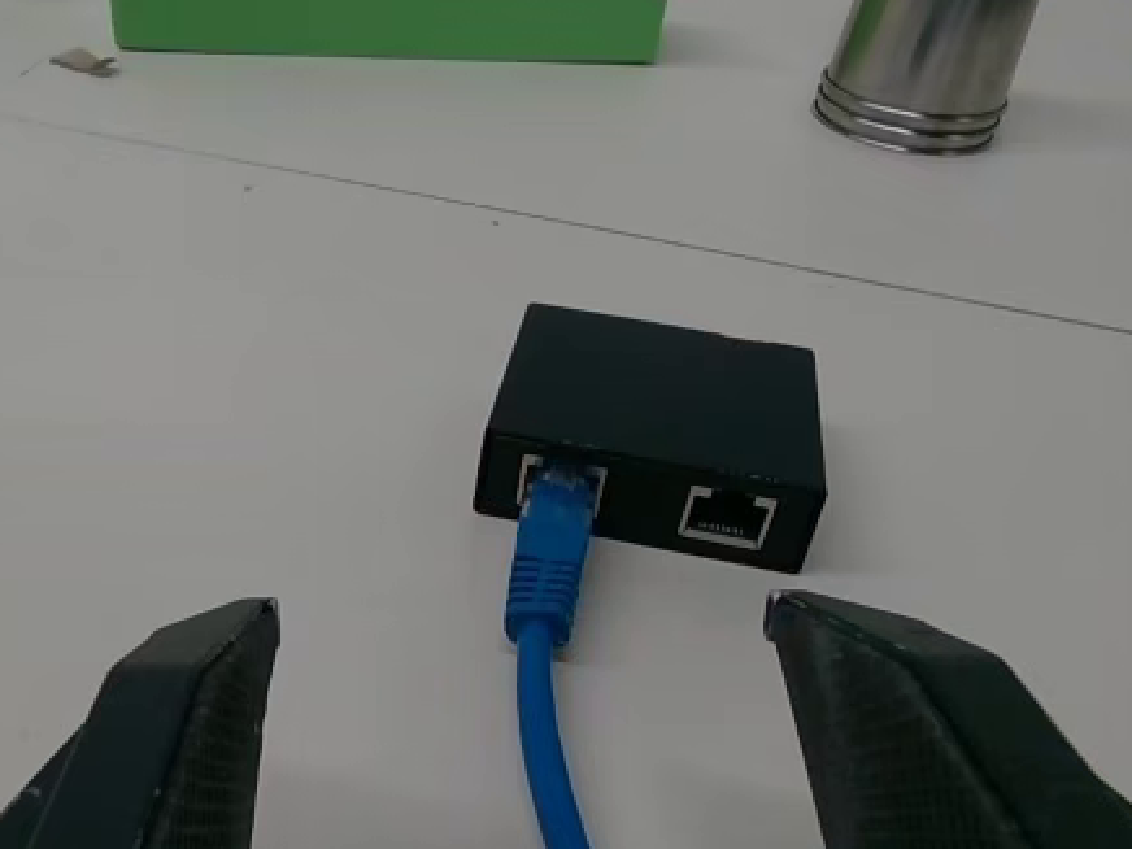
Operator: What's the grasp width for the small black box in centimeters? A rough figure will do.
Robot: 5 centimetres.
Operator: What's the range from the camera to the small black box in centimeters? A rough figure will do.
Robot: 17 centimetres.
